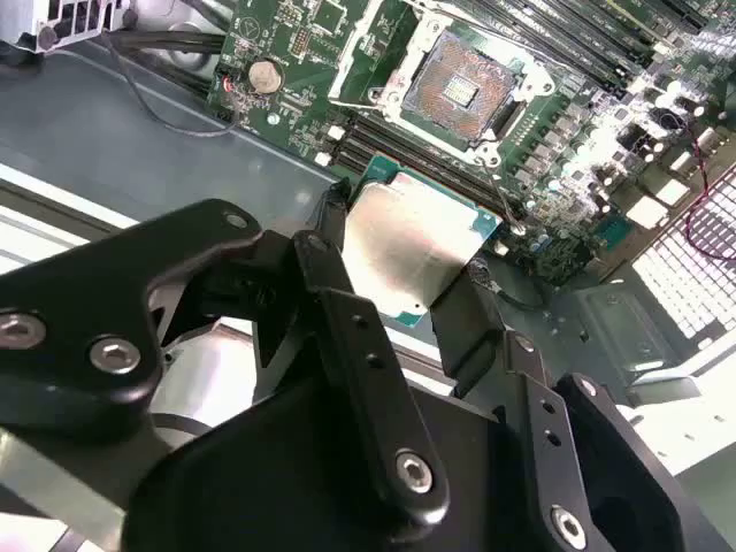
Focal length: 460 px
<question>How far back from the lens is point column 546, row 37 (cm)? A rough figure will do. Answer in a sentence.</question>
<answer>Along the camera's viewing axis, point column 546, row 37 is 27 centimetres out.</answer>
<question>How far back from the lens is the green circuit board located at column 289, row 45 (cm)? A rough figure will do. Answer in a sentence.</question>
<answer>Along the camera's viewing axis, the green circuit board located at column 289, row 45 is 28 centimetres out.</answer>
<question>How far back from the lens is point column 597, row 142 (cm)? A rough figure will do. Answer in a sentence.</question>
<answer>Along the camera's viewing axis, point column 597, row 142 is 31 centimetres out.</answer>
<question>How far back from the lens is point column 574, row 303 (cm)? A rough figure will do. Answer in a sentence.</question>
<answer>Along the camera's viewing axis, point column 574, row 303 is 32 centimetres out.</answer>
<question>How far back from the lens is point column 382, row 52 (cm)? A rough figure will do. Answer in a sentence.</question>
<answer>Along the camera's viewing axis, point column 382, row 52 is 28 centimetres out.</answer>
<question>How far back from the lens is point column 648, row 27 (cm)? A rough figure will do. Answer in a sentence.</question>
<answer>Along the camera's viewing axis, point column 648, row 27 is 26 centimetres out.</answer>
